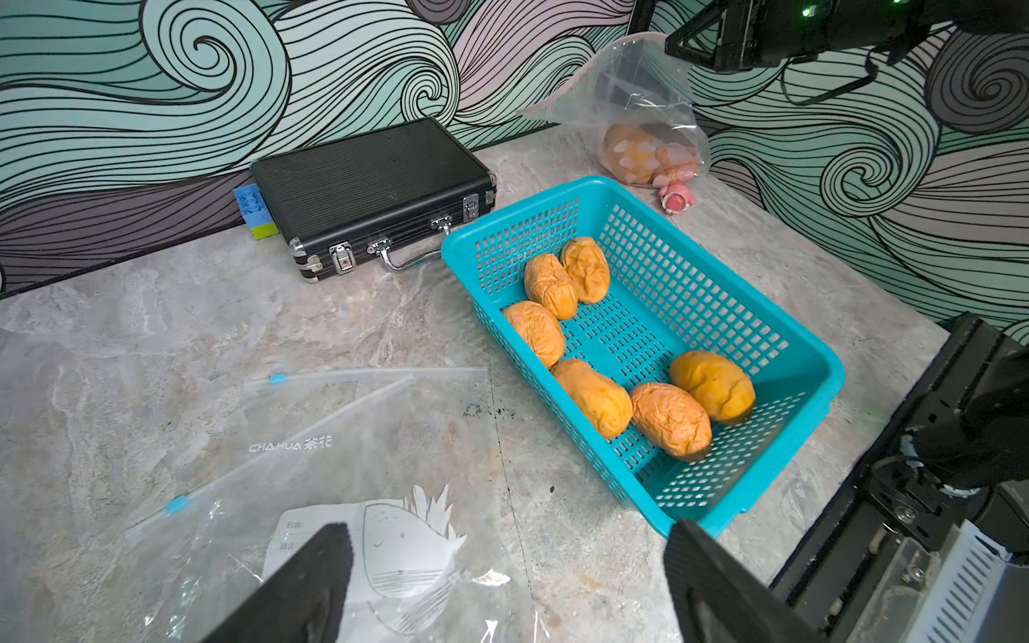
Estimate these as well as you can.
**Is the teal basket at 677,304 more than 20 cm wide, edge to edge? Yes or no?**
yes

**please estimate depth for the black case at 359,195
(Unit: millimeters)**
~491 mm

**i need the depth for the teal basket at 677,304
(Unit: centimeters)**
~45.3 cm

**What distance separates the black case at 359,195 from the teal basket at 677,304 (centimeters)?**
~44.0 cm

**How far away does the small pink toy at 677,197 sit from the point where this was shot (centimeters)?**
~61.6 cm

